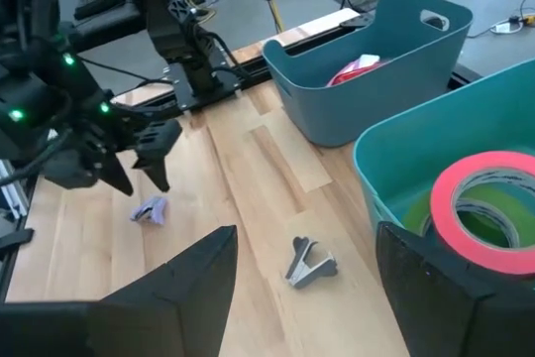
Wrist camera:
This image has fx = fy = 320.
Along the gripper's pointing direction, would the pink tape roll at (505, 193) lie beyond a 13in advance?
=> no
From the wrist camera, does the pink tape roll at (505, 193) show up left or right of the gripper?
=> right
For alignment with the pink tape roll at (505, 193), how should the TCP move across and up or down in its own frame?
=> 8.3in to the right / 2.6in down
